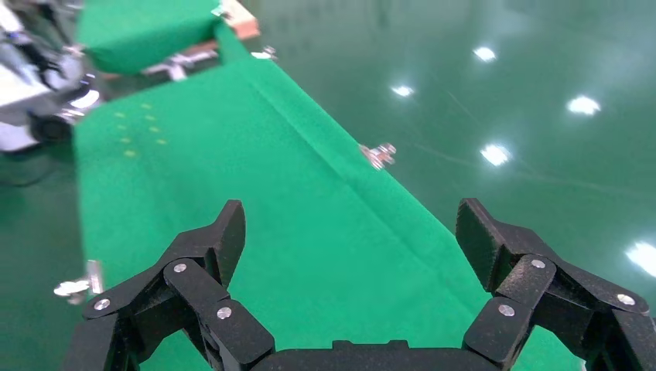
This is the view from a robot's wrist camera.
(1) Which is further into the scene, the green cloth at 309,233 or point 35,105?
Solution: Point 35,105.
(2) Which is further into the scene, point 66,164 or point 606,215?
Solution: Point 66,164.
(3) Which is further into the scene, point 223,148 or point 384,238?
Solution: Point 223,148.
